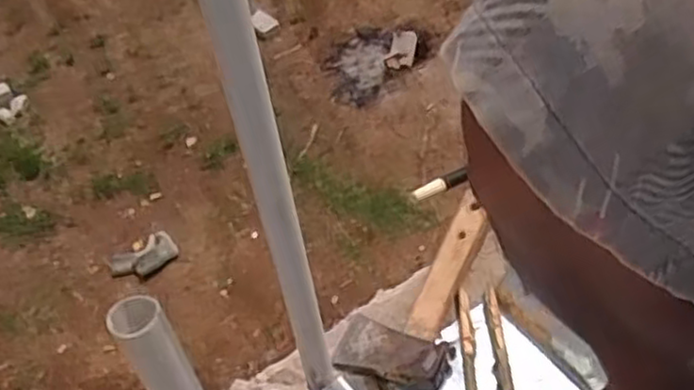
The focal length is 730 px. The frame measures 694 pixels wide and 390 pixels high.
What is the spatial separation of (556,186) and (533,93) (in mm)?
26

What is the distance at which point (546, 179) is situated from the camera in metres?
0.193

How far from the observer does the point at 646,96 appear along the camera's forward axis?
171 millimetres

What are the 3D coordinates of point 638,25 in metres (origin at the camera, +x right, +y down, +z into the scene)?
(0.068, -0.039, 0.167)

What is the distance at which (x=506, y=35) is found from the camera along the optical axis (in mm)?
190

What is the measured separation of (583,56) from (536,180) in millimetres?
35

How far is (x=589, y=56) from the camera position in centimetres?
17.6

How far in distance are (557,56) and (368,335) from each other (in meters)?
0.503

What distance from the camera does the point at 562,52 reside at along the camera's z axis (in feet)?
0.590

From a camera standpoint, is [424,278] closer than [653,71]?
No

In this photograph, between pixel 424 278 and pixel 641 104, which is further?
pixel 424 278

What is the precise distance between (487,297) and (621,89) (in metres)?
0.520

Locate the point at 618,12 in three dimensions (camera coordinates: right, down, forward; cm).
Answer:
(6.4, -4.2, 17.0)

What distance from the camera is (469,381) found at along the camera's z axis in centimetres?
62.2

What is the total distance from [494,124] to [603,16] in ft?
0.122

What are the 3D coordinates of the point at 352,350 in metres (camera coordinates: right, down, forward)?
(0.006, 0.141, 0.650)

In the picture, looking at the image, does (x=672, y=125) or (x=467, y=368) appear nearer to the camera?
(x=672, y=125)

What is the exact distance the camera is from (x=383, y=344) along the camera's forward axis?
0.640 m

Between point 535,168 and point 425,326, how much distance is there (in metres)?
0.470

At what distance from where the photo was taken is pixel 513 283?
0.685 m

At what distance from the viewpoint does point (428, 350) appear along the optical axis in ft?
2.032
